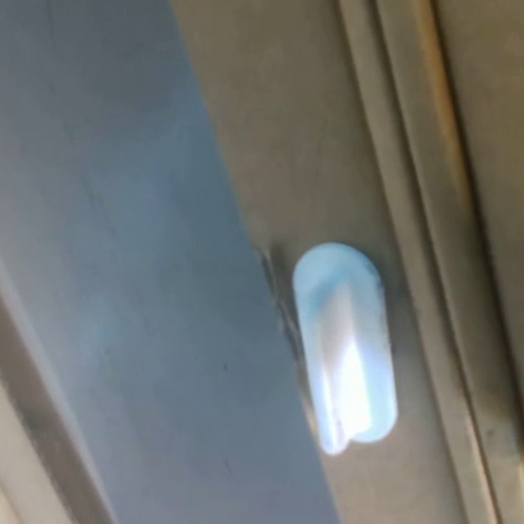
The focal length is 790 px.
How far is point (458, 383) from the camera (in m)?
0.127
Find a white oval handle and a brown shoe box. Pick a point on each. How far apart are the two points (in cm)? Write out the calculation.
White oval handle: pixel (344, 346), depth ≈ 12.6 cm
Brown shoe box: pixel (275, 94), depth ≈ 11.8 cm
Difference across the image ≈ 4.0 cm
Depth difference = 12.6 − 11.8 = 0.8 cm
Total distance = √(difference across the image² + depth difference²) = √(4.0² + 0.8²) = 4.1 cm
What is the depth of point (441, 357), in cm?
12.6
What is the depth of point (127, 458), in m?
0.190
